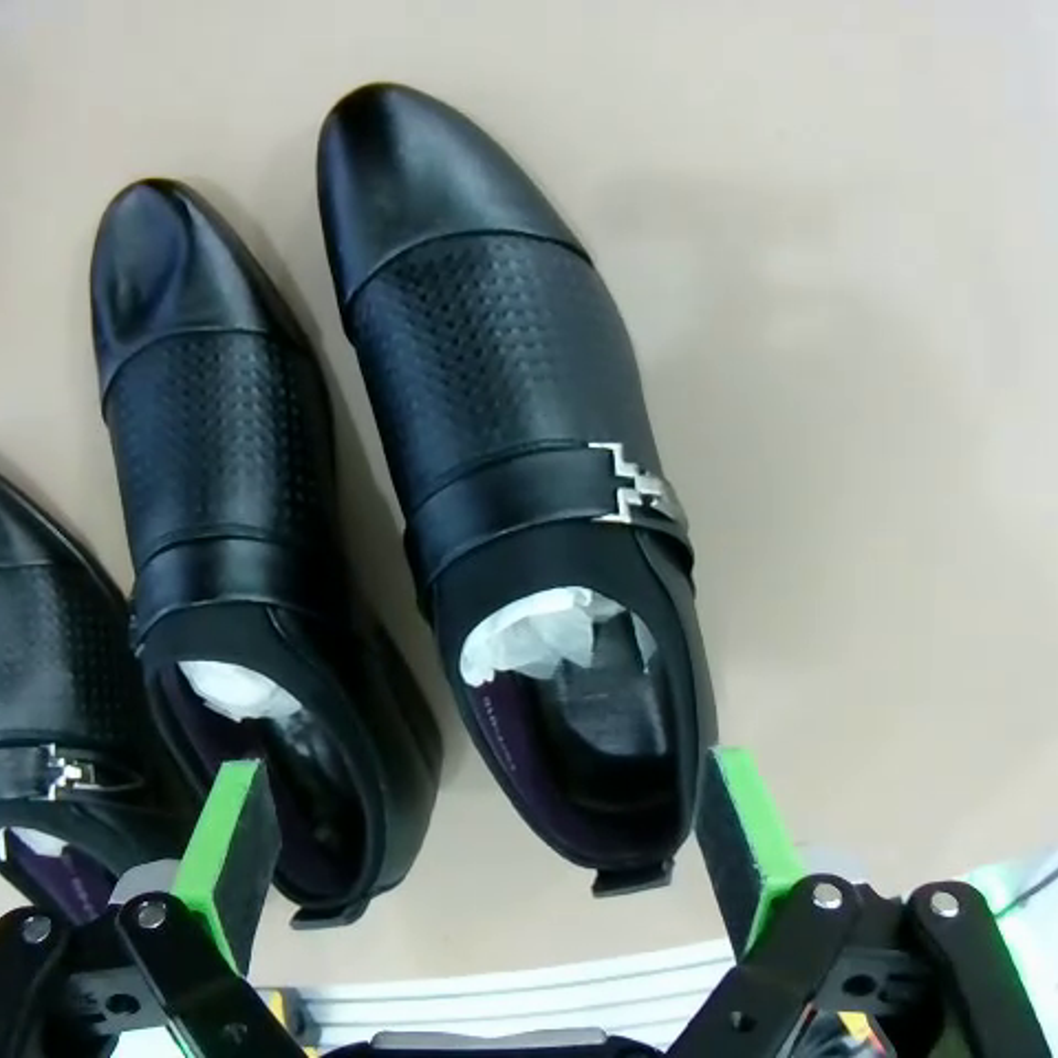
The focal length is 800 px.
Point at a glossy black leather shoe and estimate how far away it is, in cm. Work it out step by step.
Pixel: (483, 325)
Endpoints: (406, 514), (655, 445)
Size in the image = √((655 - 406)² + (514 - 445)²) = 258 px
Physical size ≈ 7.7 cm
Distance = focal length × physical size / size in the image = 800 × 7.7 / 258 = 23.9 cm
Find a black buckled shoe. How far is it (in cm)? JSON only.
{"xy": [71, 810], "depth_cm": 28.3}
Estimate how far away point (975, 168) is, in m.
0.23
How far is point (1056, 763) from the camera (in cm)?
29.4
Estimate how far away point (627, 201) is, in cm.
26.1
